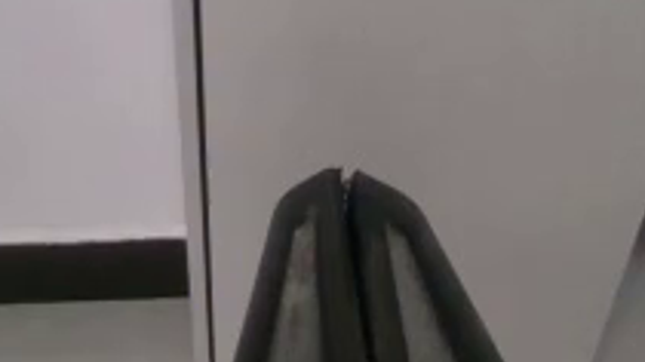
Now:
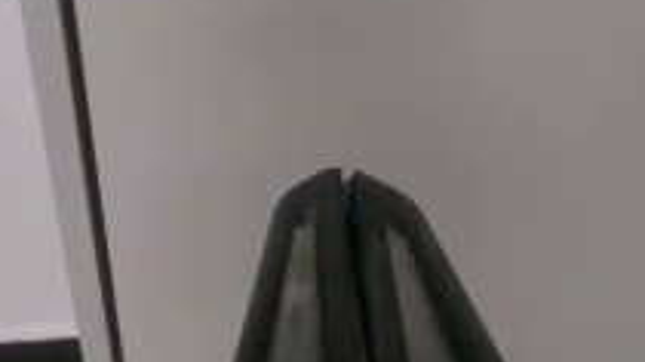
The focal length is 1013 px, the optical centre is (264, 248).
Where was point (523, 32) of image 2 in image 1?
out of view
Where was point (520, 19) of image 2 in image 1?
out of view
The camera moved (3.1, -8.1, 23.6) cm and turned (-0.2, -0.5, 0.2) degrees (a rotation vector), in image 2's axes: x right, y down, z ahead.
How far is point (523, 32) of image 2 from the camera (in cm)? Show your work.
Same point in image 1: out of view, so can't triangulate
Estimated depth ≈ 26.9 cm
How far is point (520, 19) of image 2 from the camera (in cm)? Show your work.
Same point in image 1: out of view, so can't triangulate
Estimated depth ≈ 26.6 cm
